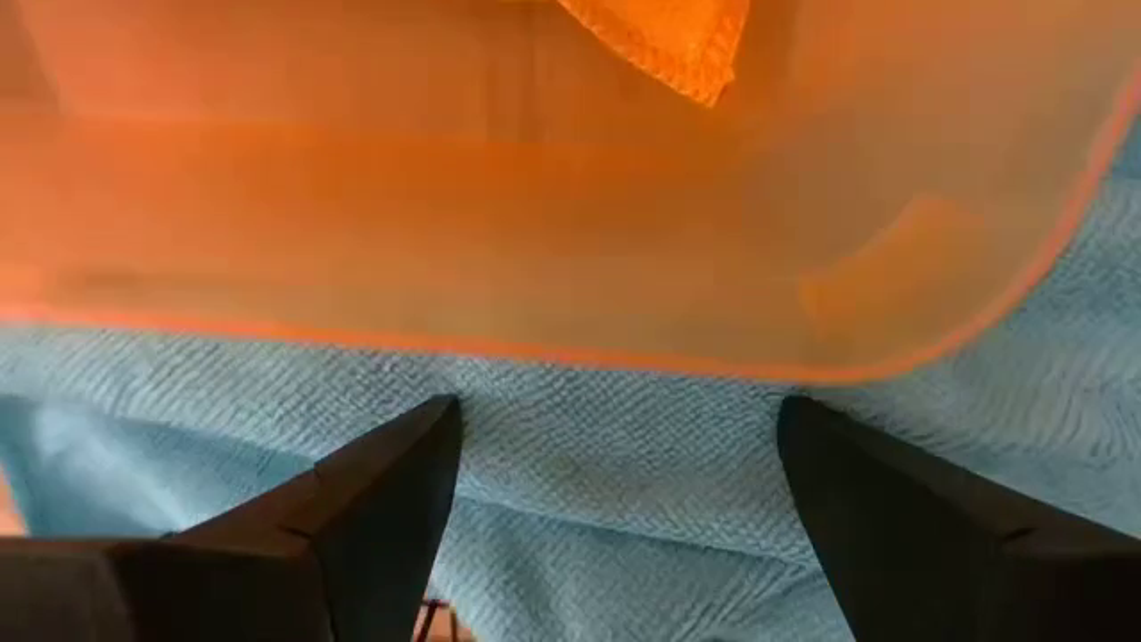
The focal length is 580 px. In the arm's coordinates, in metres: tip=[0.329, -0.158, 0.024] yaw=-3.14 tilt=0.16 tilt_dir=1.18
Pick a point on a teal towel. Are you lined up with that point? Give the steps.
Teal towel: pixel (607, 446)
Spot straight below the gripper: (627, 427)
Gap right in the image ≈ -0.004 m
Gap up in the image ≈ -0.004 m
Image right, in the arm's axes = (cos(yaw), sin(yaw)) = (cos(-3.14), sin(-3.14)) = (-1.000, -0.002)
Image up, in the arm's axes = (-sin(yaw), cos(yaw)) = (0.002, -1.000)
Move = gap right * image right + gap up * image up = -0.004 * (-1.000, -0.002) + (-0.004) * (0.002, -1.000) = (0.004, 0.004) m
New position = tip + move = (0.329, -0.158) + (0.004, 0.004) = (0.333, -0.154) m
Distance to move = sqrt(0.004^2 + 0.004^2) = 0.006 m
Lined up (within 0.02 m)? 0.006 < 0.02, so yes
